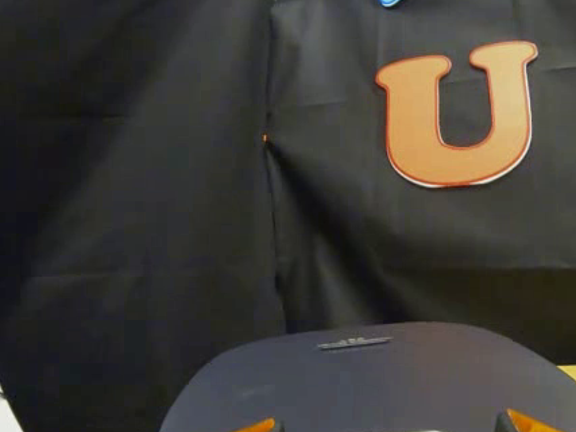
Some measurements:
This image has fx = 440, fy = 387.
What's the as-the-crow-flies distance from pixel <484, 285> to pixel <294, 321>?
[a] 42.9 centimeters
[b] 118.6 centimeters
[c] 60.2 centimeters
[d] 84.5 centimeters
[a]
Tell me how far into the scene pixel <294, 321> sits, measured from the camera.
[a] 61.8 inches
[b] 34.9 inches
[b]
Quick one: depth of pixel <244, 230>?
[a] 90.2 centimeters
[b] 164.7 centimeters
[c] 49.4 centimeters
[a]
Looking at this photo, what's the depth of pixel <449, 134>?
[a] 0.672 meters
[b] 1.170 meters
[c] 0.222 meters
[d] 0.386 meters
[a]
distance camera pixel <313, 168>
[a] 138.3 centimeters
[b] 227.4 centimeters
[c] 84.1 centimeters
[c]
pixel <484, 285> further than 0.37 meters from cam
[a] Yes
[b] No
[a]
